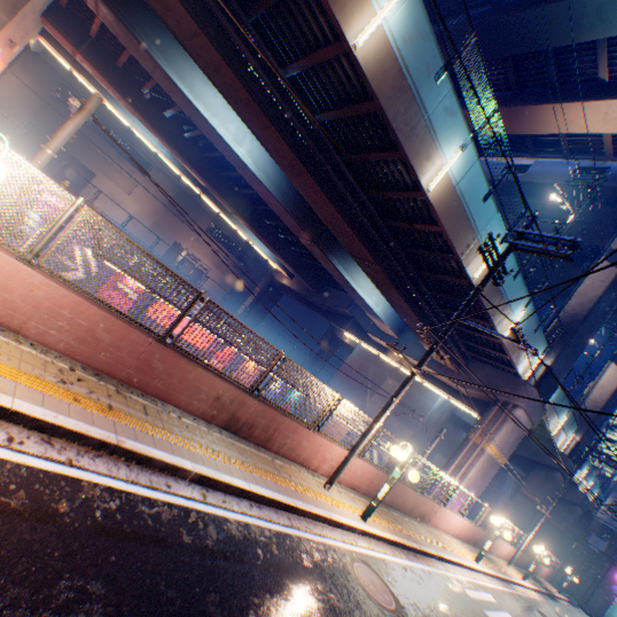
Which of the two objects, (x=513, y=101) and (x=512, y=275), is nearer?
(x=512, y=275)

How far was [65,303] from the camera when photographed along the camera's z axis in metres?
5.87

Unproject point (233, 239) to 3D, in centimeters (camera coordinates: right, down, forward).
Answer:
(-1083, -992, 5299)

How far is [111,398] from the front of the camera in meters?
6.05

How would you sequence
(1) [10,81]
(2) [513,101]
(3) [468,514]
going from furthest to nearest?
(3) [468,514], (1) [10,81], (2) [513,101]

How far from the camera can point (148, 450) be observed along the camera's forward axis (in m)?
5.44

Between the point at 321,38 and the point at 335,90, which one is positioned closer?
the point at 321,38

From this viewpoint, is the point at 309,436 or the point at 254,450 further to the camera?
the point at 309,436

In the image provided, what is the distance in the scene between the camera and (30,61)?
3612cm

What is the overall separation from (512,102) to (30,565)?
30.6 metres

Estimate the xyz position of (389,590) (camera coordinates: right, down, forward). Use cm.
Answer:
(172, 601, 771)

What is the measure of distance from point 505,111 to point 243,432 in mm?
26731

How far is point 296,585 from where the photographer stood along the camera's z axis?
547cm

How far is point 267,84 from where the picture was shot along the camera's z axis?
11.7 meters

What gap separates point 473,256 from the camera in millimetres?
15158

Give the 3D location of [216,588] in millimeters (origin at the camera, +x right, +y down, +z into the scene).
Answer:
(-1094, 3324, 4257)

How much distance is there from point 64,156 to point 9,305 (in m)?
45.9

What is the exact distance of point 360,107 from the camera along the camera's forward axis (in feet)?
36.3

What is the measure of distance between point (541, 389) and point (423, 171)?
16892 millimetres

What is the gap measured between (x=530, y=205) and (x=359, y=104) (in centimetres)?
2537

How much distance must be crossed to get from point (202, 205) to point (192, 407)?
45858 mm

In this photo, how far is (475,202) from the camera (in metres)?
14.0

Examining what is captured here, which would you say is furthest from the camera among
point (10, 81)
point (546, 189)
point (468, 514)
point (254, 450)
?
point (468, 514)
